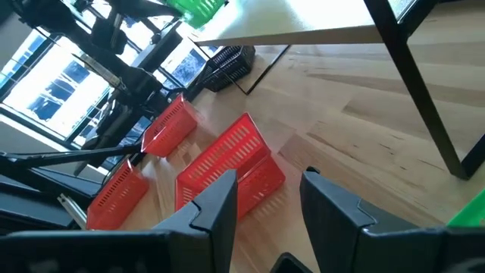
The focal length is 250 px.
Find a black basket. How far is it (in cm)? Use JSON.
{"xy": [231, 63], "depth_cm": 59.3}
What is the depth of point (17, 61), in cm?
259.4
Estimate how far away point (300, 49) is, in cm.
49.5
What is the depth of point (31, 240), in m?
0.034
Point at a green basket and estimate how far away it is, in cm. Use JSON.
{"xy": [194, 11], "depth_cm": 40.7}
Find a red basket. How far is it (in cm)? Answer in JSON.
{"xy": [239, 152], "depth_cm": 37.4}
